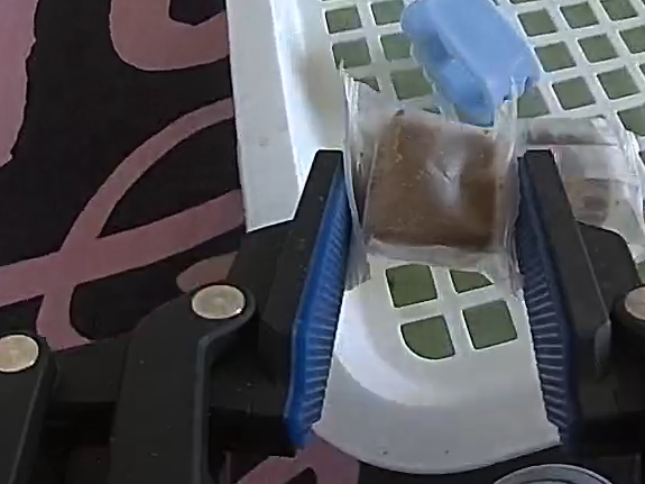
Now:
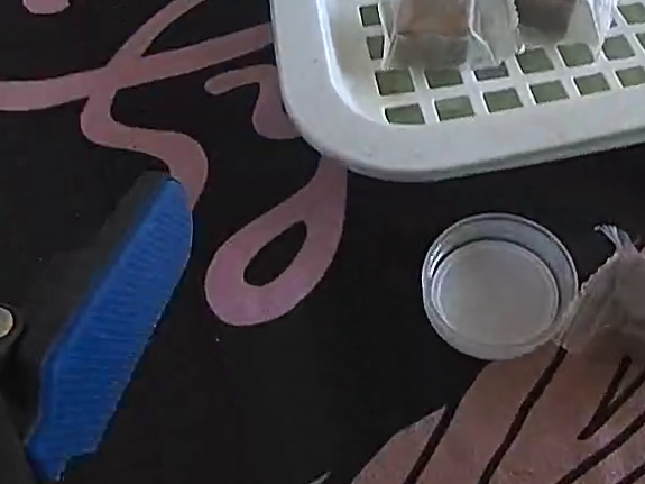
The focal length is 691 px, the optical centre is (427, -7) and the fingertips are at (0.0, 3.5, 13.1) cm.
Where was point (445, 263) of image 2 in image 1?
out of view
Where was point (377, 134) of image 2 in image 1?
[391, 420]
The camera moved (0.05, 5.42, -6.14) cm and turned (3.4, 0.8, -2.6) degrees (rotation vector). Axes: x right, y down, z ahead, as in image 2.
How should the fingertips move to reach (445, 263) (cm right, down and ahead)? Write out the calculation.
Match in image 1: out of view, so can't triangulate
Depth: about 18.1 cm
Right of the camera: about 0.5 cm
Down from the camera: about 7.5 cm
From the fingertips = (right, down, depth) - fingertips = (0.5, 7.5, 18.1) - (0.0, 3.5, 13.1) = (0.5, 4.0, 5.0) cm
If I closed now, would that point be between the fingertips? no
